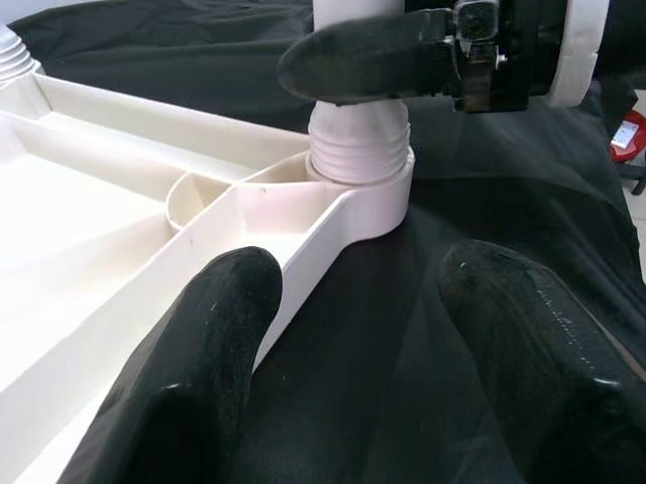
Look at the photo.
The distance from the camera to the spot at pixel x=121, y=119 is twenty-nine centimetres.
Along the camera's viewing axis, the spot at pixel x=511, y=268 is eight centimetres out.
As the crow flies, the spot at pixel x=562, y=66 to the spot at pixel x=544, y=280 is nine centimetres.
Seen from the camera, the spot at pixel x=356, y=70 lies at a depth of thirteen centimetres.
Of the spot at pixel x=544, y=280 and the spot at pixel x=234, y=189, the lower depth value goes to the spot at pixel x=544, y=280.
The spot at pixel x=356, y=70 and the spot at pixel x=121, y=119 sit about twenty-two centimetres from each other.
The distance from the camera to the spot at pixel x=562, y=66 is thirteen centimetres.
